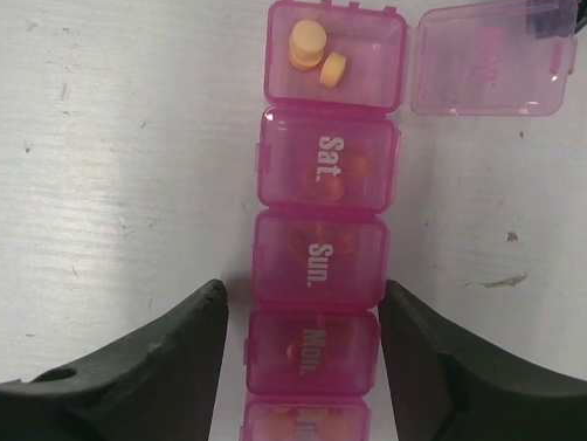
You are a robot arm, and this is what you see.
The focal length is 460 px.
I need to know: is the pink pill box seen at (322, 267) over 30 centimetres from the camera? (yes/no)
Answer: no
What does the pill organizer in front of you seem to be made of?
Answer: Translucent plastic
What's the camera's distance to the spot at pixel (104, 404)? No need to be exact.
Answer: approximately 6 centimetres
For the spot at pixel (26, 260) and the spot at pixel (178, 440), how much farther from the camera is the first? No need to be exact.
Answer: approximately 5 centimetres
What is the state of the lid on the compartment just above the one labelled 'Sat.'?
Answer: It is flipped open.
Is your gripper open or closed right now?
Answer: Partly open
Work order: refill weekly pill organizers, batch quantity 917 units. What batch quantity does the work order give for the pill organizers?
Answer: 917 units
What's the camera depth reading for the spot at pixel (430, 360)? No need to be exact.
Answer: approximately 9 centimetres
